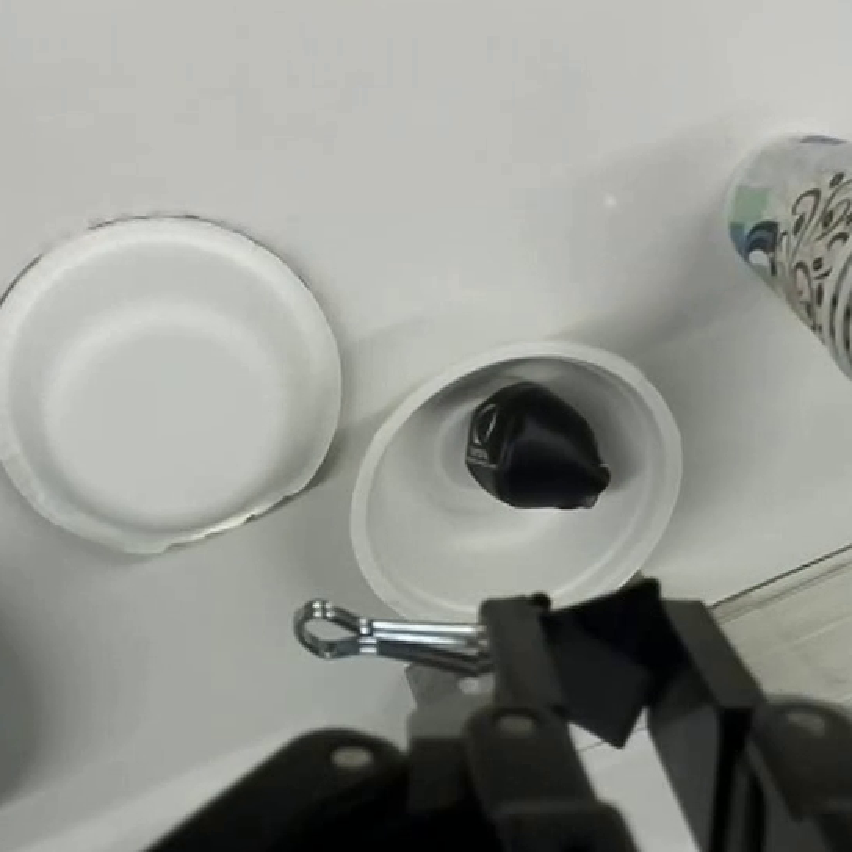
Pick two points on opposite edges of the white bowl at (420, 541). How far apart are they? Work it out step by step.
Actual size ≈ 15.6 cm
Edge pixels: (352, 508), (681, 448)
Size in pixels = √((681 − 352)² + (508 − 448)²) = 334 px
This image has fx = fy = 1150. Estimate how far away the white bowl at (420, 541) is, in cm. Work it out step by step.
Distance from the camera = focal length × actual size / size in pixels = 1150 × 15.6 / 334 = 53.7 cm
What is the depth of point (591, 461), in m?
0.511
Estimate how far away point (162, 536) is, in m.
0.504
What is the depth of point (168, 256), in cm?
45.8
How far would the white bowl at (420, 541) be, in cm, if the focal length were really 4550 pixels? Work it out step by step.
Distance from the camera = focal length × actual size / size in pixels = 4550 × 15.6 / 334 = 212.5 cm
